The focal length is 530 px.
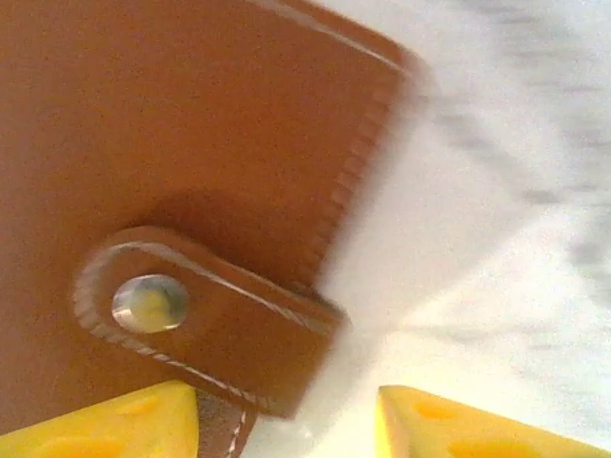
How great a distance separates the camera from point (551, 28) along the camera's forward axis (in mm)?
98

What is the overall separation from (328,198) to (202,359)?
0.036 m

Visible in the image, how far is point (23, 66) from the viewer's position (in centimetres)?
8.4

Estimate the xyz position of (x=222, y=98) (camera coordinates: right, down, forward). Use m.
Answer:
(-0.014, -0.022, 0.087)

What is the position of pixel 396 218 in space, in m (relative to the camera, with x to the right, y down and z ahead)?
(0.018, -0.002, 0.103)

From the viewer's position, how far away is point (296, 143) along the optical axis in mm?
90

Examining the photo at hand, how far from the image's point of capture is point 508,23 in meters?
0.097

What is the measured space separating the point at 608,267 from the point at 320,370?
0.204 feet

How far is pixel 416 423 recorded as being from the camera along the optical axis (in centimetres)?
7.6

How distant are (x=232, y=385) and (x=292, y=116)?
0.049m

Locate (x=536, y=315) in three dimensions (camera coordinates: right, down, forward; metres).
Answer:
(0.047, 0.018, 0.110)

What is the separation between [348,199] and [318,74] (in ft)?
0.073

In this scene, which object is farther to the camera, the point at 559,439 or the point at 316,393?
the point at 316,393

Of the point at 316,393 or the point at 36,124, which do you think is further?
the point at 316,393

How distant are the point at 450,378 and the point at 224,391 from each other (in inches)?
1.85

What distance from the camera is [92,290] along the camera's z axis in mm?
89

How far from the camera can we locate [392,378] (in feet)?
0.359

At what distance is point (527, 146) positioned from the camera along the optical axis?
10.2 centimetres

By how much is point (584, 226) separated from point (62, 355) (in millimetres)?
104

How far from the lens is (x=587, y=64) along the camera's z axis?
3.94 inches

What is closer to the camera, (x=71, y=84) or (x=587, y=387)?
(x=71, y=84)
